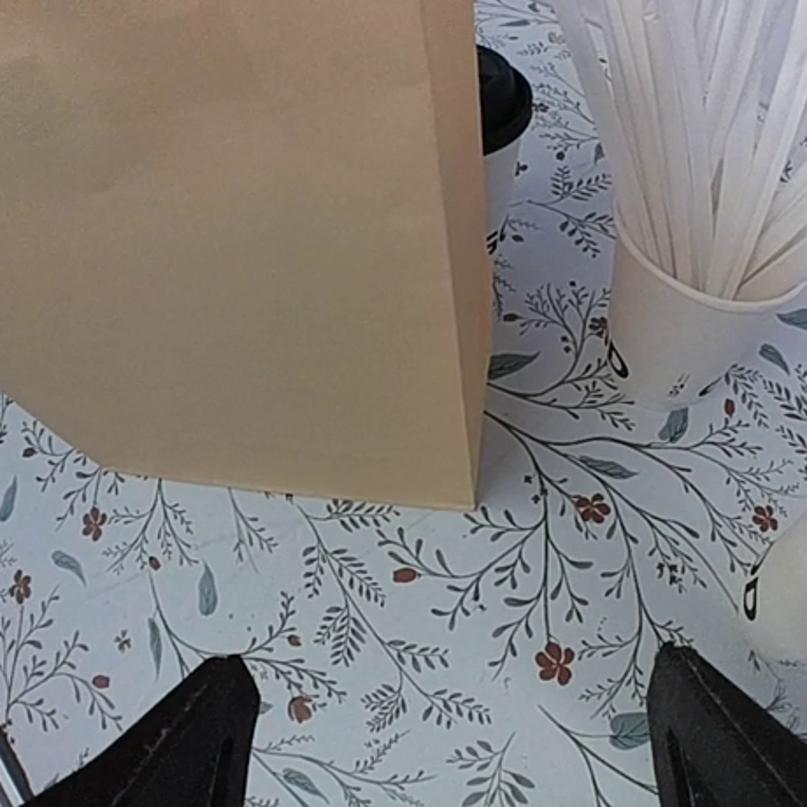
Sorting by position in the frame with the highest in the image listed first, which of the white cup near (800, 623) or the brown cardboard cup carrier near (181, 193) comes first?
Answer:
the brown cardboard cup carrier
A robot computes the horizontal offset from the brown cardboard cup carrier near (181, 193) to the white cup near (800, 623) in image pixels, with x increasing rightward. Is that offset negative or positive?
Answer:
positive
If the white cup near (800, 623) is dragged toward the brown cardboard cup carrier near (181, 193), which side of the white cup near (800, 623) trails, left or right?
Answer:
right
